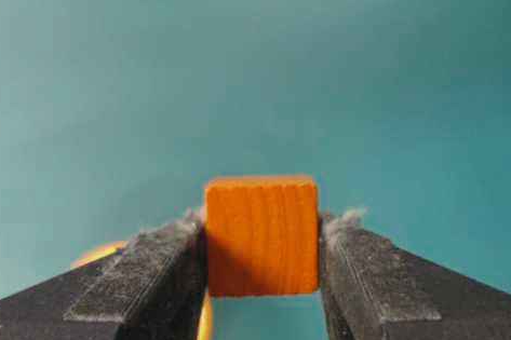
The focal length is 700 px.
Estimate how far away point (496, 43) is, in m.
0.386
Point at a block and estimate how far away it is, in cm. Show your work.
Position in the image: (261, 234)
Edge pixels: (260, 177), (264, 295)
Apparent size = √((264 - 260)² + (295 - 177)²) = 118 px
True size ≈ 2.5 cm
Distance from the camera = focal length × true size / apparent size = 700 × 2.5 / 118 = 14.8 cm
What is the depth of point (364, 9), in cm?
38.9
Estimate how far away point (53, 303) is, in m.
0.094
